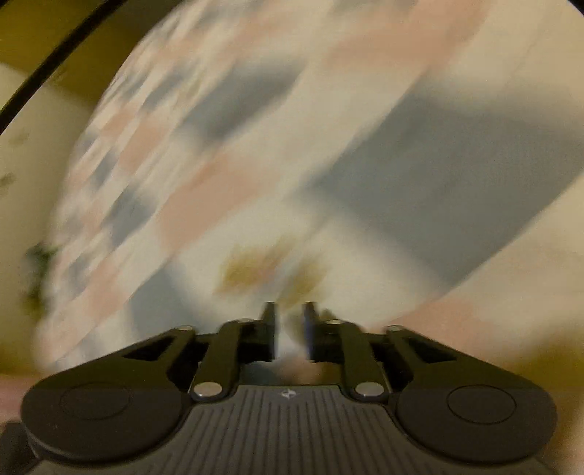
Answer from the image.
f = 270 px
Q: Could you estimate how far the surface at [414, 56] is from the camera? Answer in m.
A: Around 0.14 meters
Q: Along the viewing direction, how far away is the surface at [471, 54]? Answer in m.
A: Around 0.11 meters
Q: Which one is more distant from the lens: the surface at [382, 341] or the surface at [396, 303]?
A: The surface at [396, 303]
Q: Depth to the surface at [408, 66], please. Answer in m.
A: Around 0.14 meters
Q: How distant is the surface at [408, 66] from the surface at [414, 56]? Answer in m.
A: Around 0.01 meters
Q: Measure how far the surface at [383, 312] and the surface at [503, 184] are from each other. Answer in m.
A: Around 0.09 meters
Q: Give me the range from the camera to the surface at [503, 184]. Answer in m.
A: Around 0.10 meters
